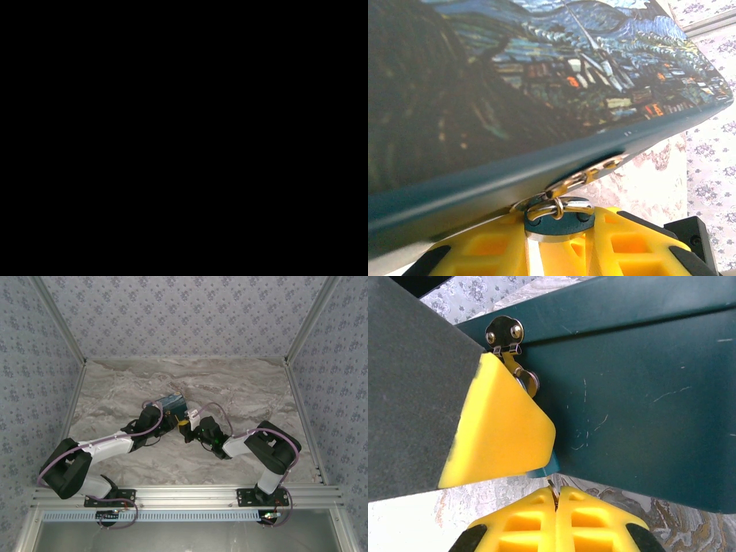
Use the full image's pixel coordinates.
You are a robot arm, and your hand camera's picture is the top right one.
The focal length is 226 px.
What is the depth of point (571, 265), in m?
0.076
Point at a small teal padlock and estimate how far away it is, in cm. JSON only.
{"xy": [555, 222], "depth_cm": 7.6}
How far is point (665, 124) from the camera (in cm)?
7.0
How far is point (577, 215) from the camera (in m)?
0.079
